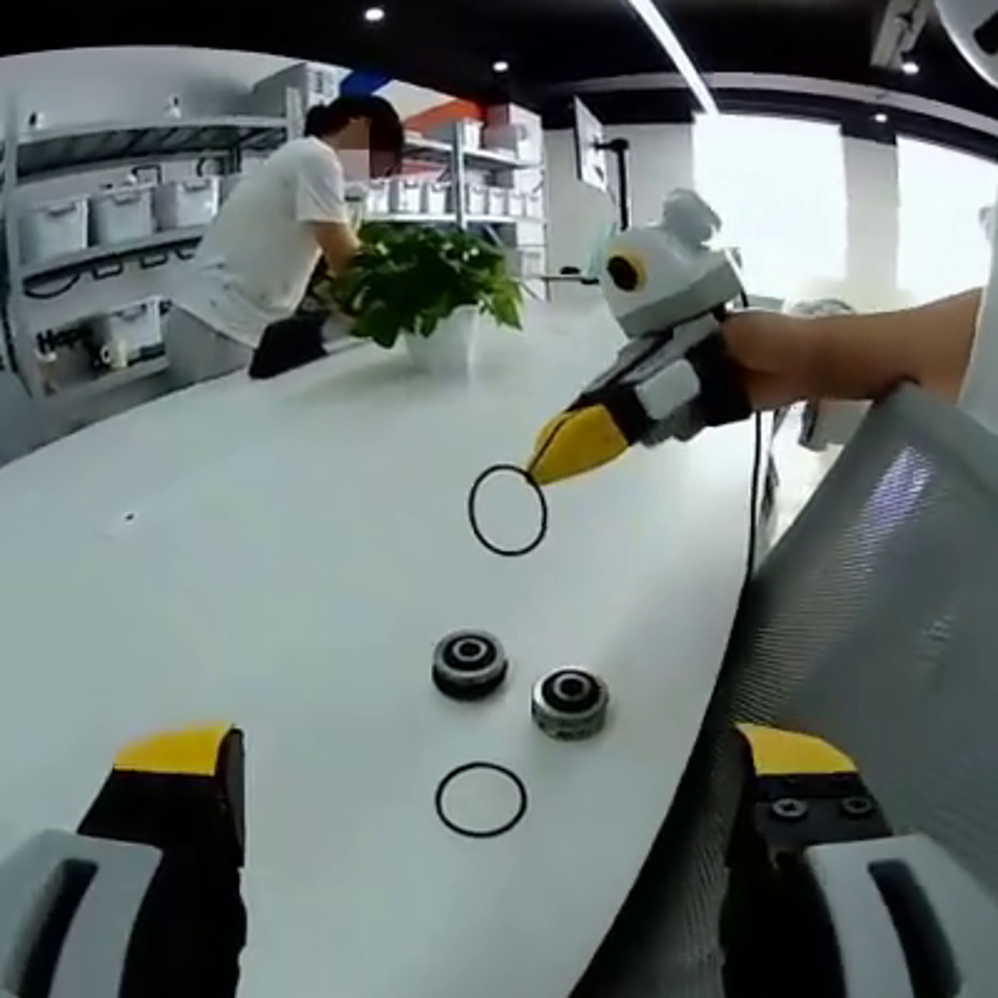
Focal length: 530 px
The real-world width of one of the wheels is close to 4.3 cm.
In terms of distance to the camera, between the wheels and the potted plant the larger belongs to the potted plant.
